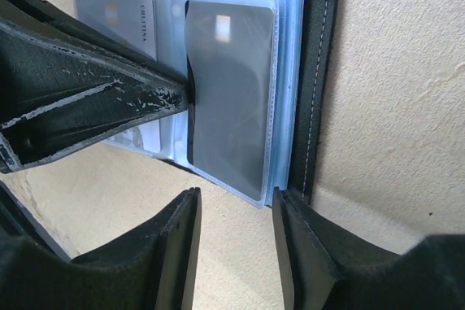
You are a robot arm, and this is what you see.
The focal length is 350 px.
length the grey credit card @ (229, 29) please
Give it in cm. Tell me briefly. The longest measurement of the grey credit card @ (229, 29) is around 8.6 centimetres.
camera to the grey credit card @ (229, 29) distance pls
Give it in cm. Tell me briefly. Relative to the camera, the grey credit card @ (229, 29) sits at a depth of 15.2 centimetres.
